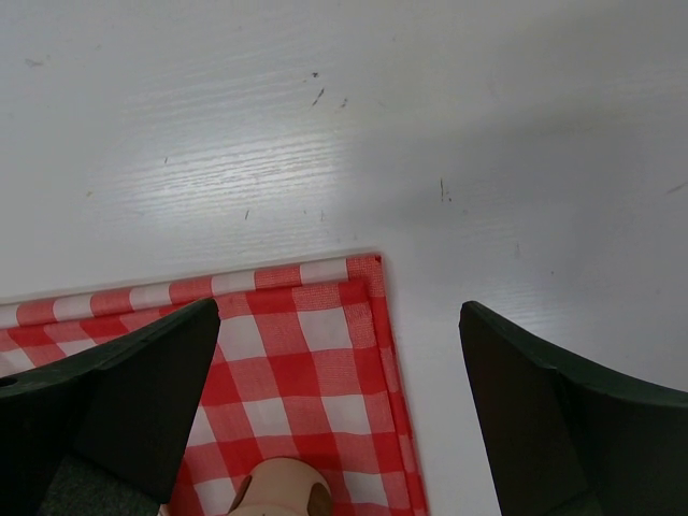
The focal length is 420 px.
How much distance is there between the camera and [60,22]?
238 mm

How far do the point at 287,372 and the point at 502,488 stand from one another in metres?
0.187

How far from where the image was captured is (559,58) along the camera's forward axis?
8.36 inches

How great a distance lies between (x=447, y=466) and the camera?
0.289m

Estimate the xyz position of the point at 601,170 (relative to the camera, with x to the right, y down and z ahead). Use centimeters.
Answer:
(13.3, -4.5, 22.5)

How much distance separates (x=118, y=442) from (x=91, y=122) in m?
0.227

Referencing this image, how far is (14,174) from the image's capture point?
0.268 m

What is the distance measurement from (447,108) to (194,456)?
291 mm

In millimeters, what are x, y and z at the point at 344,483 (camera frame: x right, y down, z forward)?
(-6, 161, 296)

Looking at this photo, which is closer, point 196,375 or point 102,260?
point 196,375

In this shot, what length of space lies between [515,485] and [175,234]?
0.235m

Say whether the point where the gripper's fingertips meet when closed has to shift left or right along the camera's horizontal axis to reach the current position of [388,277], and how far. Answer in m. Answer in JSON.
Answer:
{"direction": "right", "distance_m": 0.027}

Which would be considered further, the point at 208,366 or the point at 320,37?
the point at 320,37

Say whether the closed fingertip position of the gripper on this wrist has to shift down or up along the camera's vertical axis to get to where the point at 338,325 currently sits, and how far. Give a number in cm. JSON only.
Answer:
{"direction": "down", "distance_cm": 2.3}

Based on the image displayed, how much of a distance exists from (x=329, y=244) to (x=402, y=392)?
0.109m

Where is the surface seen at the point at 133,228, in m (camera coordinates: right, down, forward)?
(-0.140, -0.017, 0.267)

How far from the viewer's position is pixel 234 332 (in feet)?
0.876

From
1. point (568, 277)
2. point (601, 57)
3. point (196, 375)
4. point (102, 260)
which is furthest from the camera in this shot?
point (102, 260)

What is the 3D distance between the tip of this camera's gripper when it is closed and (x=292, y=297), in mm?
105

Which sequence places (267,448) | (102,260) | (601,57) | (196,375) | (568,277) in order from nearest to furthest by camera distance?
(196,375) → (601,57) → (568,277) → (102,260) → (267,448)

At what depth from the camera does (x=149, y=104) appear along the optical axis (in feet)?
0.802

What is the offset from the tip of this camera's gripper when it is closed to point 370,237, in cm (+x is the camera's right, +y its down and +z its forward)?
(1.6, -3.0, 10.1)

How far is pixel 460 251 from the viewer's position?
246mm

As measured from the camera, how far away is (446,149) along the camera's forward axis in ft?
0.760

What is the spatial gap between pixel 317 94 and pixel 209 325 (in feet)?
0.478

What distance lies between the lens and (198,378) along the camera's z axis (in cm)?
13.4
